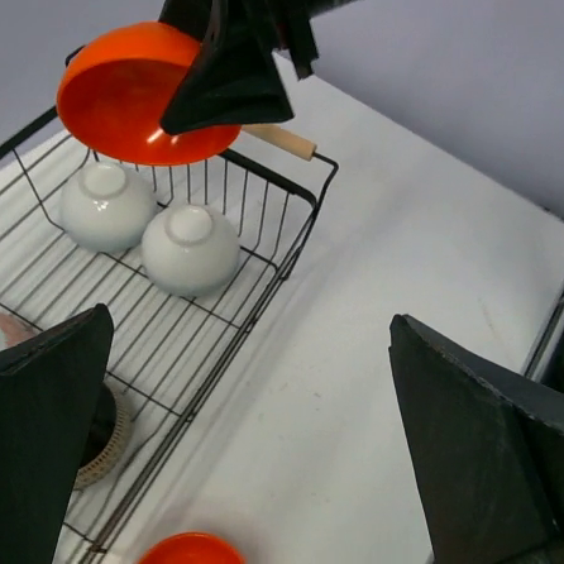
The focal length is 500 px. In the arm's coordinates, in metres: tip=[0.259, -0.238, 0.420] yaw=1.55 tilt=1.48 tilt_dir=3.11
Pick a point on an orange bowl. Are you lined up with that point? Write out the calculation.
Orange bowl: at (116, 89)
Where the gripper would land if it went straight down: (216, 514)
Error right in the image ~ -0.089 m
Error up in the image ~ 0.205 m
Image right, in the arm's axes = (cos(yaw), sin(yaw)) = (cos(1.55), sin(1.55)) = (0.021, 1.000)
Image up, in the arm's axes = (-sin(yaw), cos(yaw)) = (-1.000, 0.021)
Move = error right * image right + error up * image up = -0.089 * (0.021, 1.000) + 0.205 * (-1.000, 0.021) = (-0.207, -0.085) m
New position = tip + move = (0.259, -0.238) + (-0.207, -0.085) = (0.052, -0.323) m
Length of the move = sqrt((-0.207)**2 + (-0.085)**2) = 0.224 m
Lined up (within 0.02 m)? 0.224 >= 0.02, so no
